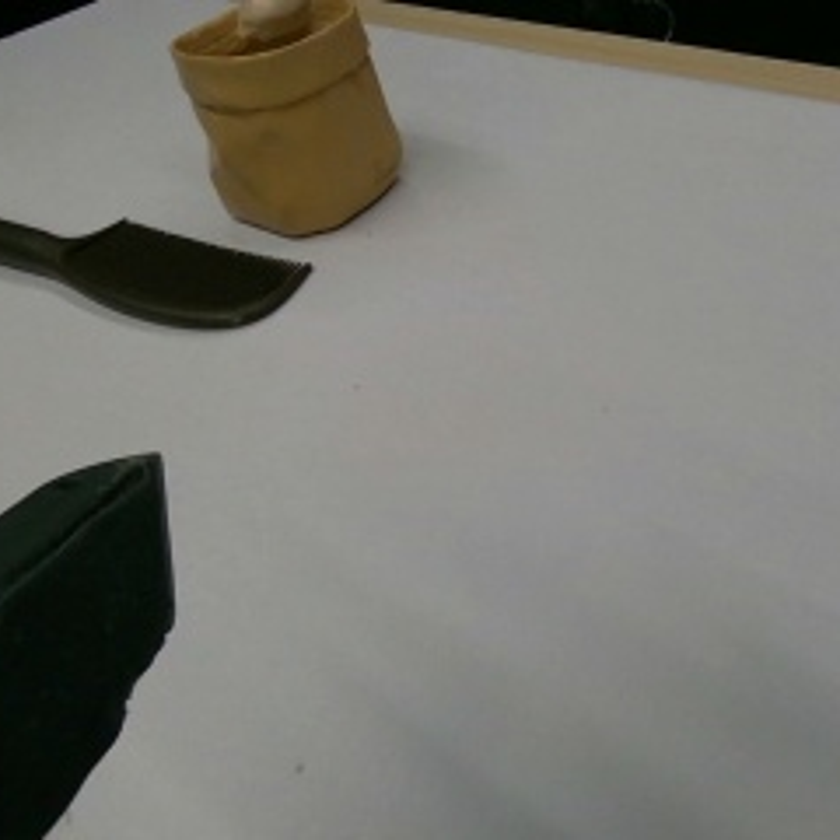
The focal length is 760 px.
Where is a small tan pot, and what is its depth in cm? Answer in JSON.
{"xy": [288, 99], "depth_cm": 28.8}
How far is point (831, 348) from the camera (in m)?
0.25
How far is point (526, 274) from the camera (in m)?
0.29
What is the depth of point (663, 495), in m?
0.21
